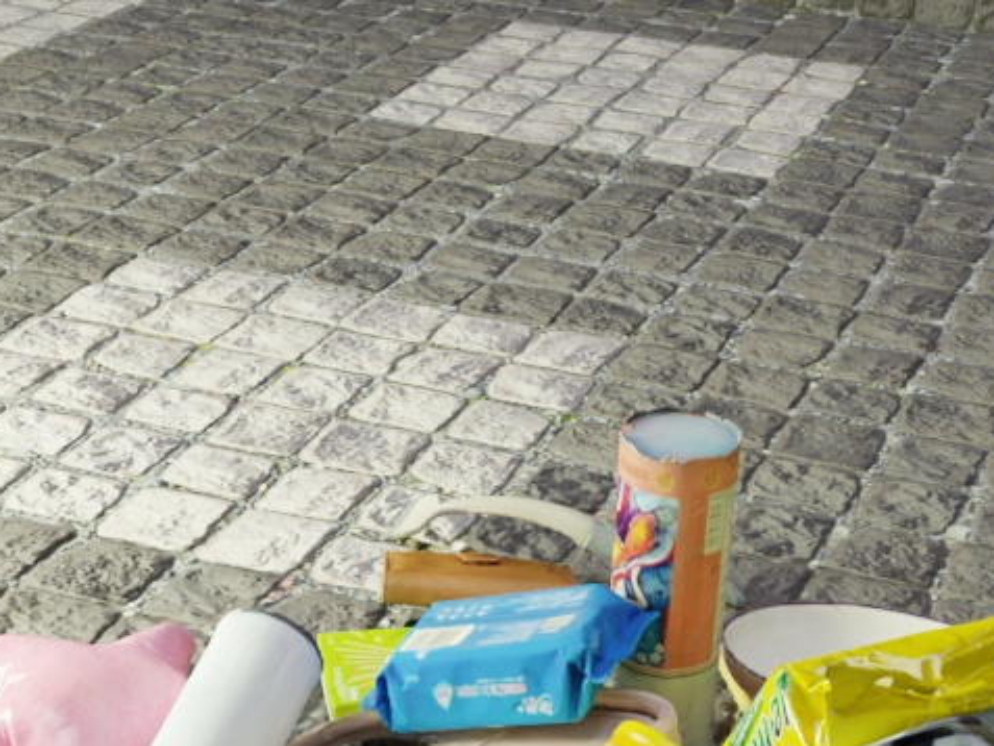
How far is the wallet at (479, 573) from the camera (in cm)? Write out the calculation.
Edge pixels: (382, 578), (577, 582)
Physical size ≈ 13.0 cm
Apparent size = √((577 - 382)² + (582 - 578)²) = 195 px
Focal length ≈ 1910 px
Depth = focal length · physical size / apparent size = 1910 · 13.0 / 195 = 127.3 cm
